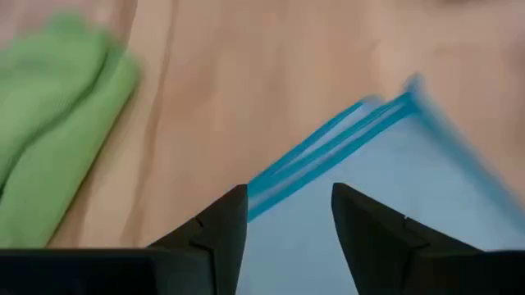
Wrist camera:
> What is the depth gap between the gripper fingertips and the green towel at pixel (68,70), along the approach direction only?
14.8 centimetres
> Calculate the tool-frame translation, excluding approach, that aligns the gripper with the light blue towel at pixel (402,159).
right: 9.2 centimetres, down: 2.1 centimetres
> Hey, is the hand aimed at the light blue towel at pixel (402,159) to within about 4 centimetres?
no
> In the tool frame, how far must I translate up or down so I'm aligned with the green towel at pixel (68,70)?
up: 3.8 centimetres
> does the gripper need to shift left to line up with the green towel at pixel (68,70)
yes
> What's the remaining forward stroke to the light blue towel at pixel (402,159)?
8.5 centimetres
